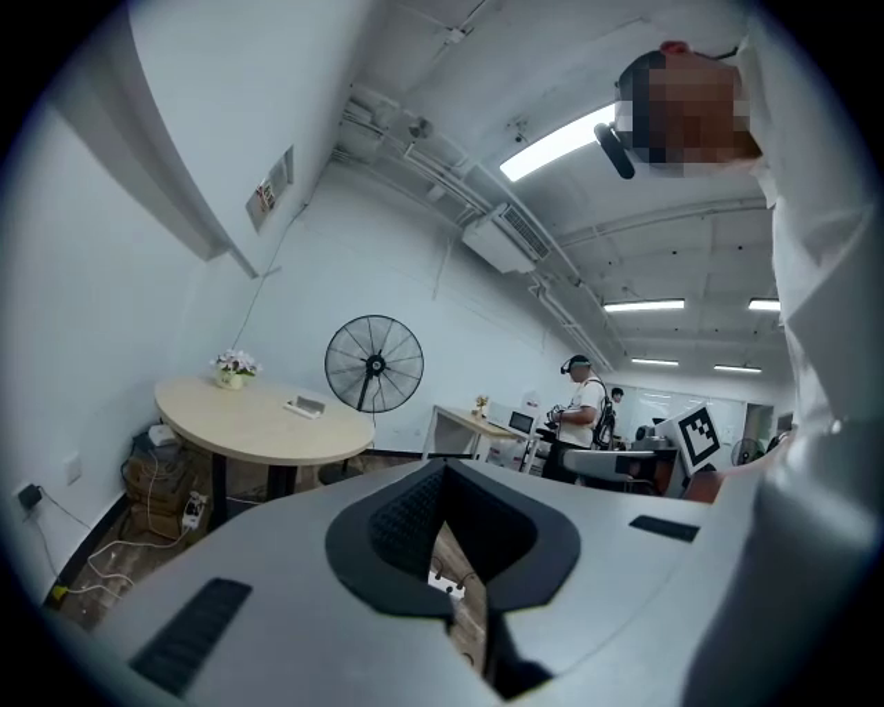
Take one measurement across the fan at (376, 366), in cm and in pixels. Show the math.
Physical span ~ 79.1 cm
Endpoints: (339, 330), (408, 398)
Span in pixels = sqrt((408 - 339)**2 + (398 - 330)**2) = 97 px
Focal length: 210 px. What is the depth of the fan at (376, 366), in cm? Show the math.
Depth = focal length * physical span / span in pixels = 210 * 79.1 / 97 = 171.2 cm
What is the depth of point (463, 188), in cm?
203.3
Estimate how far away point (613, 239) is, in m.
2.436
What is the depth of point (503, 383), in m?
3.440
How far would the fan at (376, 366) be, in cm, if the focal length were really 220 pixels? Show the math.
Depth = focal length * physical span / span in pixels = 220 * 79.1 / 97 = 179.4 cm
